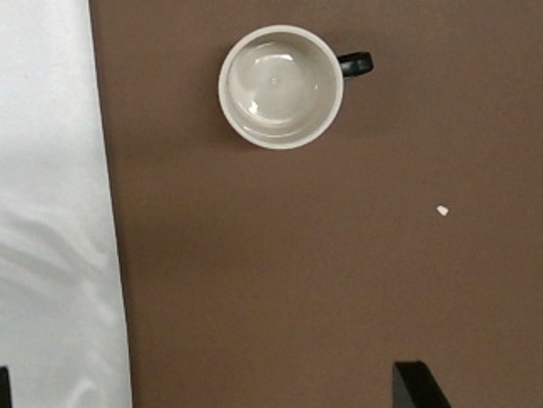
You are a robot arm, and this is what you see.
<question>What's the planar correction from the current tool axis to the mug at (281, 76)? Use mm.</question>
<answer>46 millimetres right and 66 millimetres up</answer>
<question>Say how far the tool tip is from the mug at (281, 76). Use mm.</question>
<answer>around 424 millimetres</answer>
